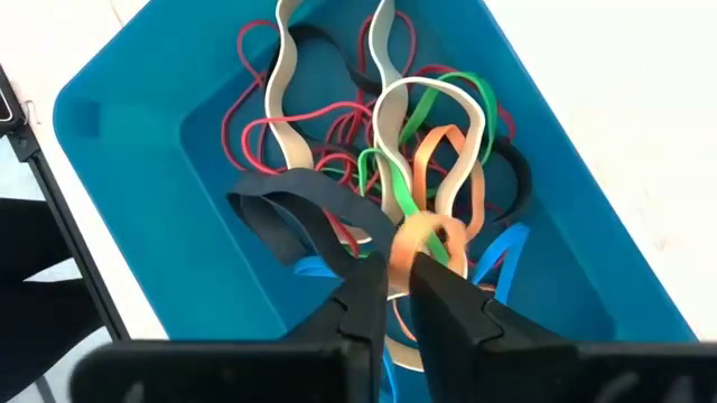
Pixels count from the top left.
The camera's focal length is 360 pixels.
<question>In order to align with the shallow teal-blue plastic bin seen at <134, 123>, should the arm translate left or right?</question>
<answer>Left.</answer>
<question>Give me the depth of the shallow teal-blue plastic bin seen at <134, 123>.</question>
<answer>Around 7.9 in.</answer>
<question>Should the arm shift up or down, in the image from its camera, to be aimed at the shallow teal-blue plastic bin seen at <134, 123>?</question>
<answer>Up.</answer>
